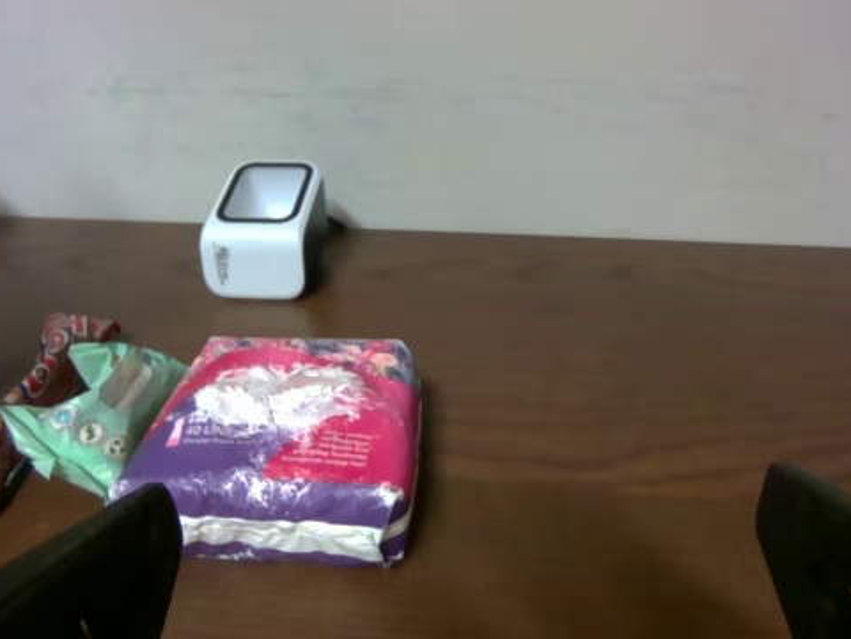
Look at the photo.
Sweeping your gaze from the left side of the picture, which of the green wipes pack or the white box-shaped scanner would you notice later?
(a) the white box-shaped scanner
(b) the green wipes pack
(a) the white box-shaped scanner
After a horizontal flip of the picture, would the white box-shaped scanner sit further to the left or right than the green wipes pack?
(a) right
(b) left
(b) left
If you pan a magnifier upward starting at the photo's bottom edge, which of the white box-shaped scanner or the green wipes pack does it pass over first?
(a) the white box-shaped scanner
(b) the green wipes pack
(b) the green wipes pack
